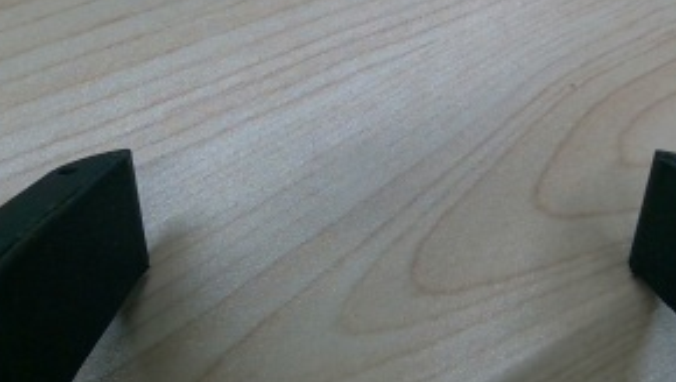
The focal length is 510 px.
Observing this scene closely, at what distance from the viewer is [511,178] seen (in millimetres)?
82

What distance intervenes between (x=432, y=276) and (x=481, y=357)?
0.043 feet

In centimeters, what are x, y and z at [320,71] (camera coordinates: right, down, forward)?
(-0.3, -2.2, 9.1)

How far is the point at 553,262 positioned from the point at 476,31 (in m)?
0.045

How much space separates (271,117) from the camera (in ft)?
0.285

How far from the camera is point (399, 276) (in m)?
0.077

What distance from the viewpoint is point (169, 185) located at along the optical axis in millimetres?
82

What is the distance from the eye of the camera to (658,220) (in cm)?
6.6

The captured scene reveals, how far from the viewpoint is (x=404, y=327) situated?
0.242 ft

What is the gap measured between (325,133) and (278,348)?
0.035 meters

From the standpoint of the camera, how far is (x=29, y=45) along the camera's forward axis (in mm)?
93

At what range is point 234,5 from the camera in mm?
96

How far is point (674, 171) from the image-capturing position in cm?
6.3

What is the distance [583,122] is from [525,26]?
2.2 cm

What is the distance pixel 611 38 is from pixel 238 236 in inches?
3.05

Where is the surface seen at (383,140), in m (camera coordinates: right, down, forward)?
(0.008, -0.009, 0.085)

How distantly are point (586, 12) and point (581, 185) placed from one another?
0.037 m

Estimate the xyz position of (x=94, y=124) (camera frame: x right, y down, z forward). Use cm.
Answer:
(-4.2, -1.1, 8.6)
